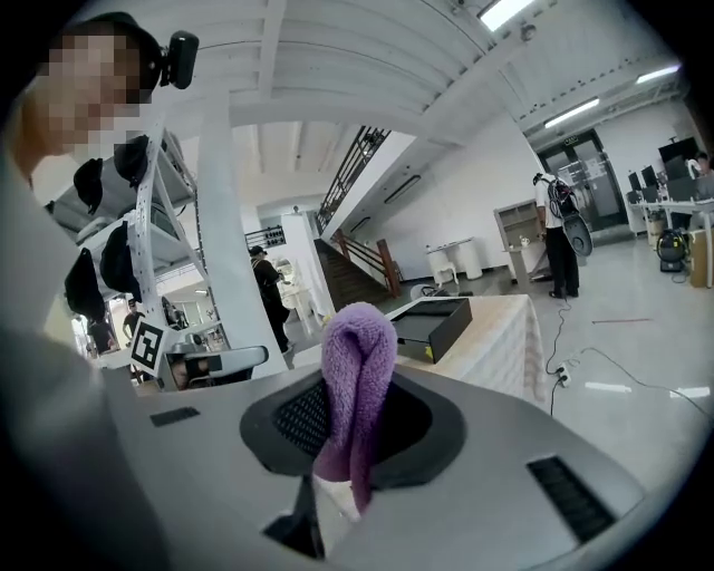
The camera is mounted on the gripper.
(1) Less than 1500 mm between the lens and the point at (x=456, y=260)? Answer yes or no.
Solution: No.
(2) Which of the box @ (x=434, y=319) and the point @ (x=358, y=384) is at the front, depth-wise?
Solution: point @ (x=358, y=384)
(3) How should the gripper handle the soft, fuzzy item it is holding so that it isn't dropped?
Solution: Keep a gentle but steady pinch on the fabric and move it smoothly.
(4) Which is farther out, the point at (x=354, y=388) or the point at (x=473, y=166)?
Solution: point at (x=473, y=166)
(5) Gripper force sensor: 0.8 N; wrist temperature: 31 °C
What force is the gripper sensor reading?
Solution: The gripper force sensor reads 0.8 N.
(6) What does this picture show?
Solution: A fisheye view from a gripper holding a folded purple cloth in a bright white workshop, with several people, shelves, a staircase and a table in the background.
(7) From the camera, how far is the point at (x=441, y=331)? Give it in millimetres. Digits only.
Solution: 396
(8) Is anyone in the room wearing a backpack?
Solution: Yes, someone on the right.
